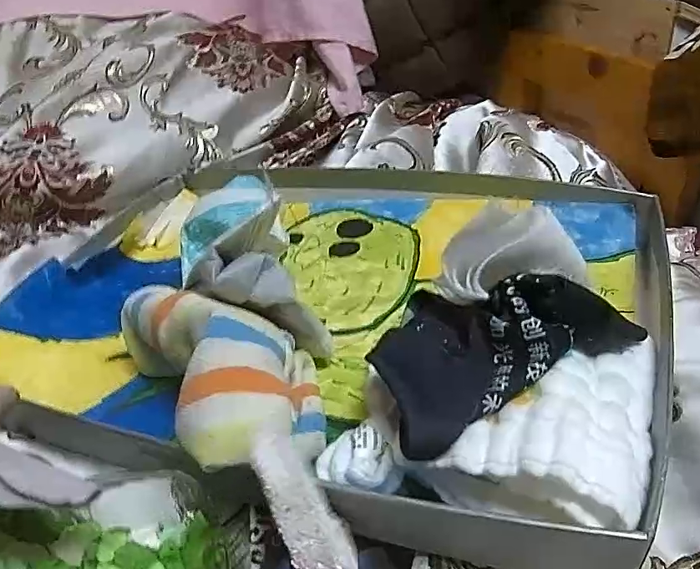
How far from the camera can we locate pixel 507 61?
67.8cm

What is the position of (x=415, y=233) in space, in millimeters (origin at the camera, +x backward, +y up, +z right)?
(-392, 33, 41)

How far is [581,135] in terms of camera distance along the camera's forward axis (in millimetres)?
563

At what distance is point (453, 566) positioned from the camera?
20.3 centimetres

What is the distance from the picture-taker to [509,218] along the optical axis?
0.230 m

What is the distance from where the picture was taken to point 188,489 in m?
0.191

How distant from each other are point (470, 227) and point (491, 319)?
37 mm

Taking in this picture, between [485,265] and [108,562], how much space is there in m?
0.170

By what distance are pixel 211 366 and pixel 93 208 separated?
37.1cm

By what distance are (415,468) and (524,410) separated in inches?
1.65

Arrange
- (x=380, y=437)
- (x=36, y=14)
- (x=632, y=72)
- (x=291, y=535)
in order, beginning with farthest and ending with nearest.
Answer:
(x=36, y=14)
(x=632, y=72)
(x=380, y=437)
(x=291, y=535)

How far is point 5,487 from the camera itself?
0.160 meters

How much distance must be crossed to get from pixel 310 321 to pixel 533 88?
48.7 centimetres

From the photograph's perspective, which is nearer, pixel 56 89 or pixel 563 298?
pixel 563 298

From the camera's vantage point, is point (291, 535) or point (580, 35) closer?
point (291, 535)

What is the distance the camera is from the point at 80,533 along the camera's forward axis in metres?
0.182

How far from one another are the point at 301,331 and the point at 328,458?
76 mm

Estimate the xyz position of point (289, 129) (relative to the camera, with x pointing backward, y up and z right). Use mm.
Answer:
(-640, 165, -62)

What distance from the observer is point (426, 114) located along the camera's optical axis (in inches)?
22.93

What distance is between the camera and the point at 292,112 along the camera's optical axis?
0.643 m

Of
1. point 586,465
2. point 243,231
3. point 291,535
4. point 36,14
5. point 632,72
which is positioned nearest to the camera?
point 291,535

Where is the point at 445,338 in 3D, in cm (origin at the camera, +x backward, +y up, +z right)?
(-22.7, -1.9, 3.5)

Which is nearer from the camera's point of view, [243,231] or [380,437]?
[380,437]
